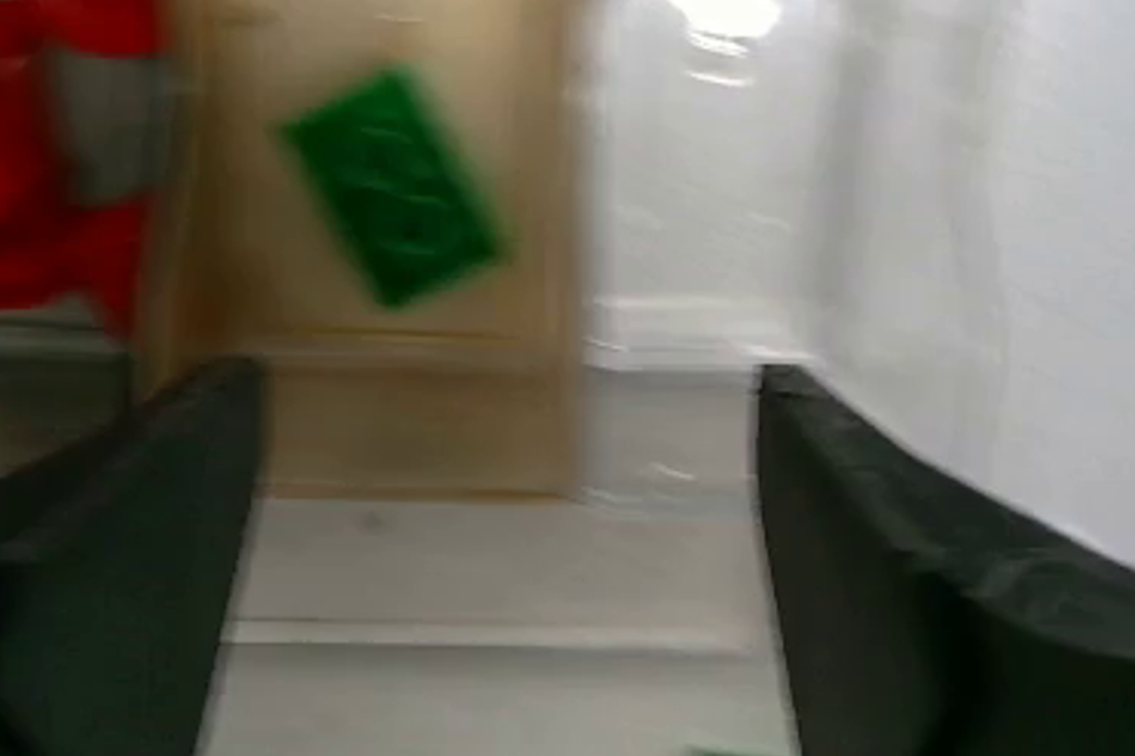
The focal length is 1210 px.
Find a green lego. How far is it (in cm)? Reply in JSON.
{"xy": [380, 166], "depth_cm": 25.6}
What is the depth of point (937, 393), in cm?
30.1
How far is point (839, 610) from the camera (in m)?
0.104
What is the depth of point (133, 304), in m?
0.257
